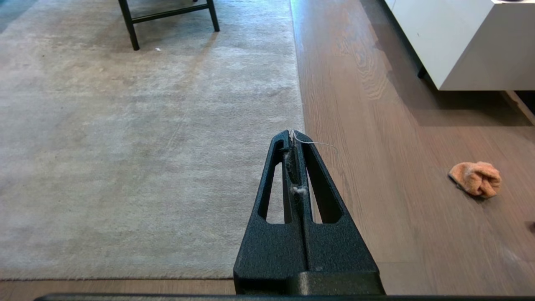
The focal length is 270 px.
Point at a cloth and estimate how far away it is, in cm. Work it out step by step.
Position in the image: (477, 179)
Endpoints: (471, 195), (478, 161)
Span in pixels = √((478 - 471)² + (195 - 161)²) = 35 px
True span ≈ 10.3 cm
Distance = focal length × true span / span in pixels = 270 × 10.3 / 35 = 79.5 cm
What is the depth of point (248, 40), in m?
1.315
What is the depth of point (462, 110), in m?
1.054
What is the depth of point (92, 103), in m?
1.039
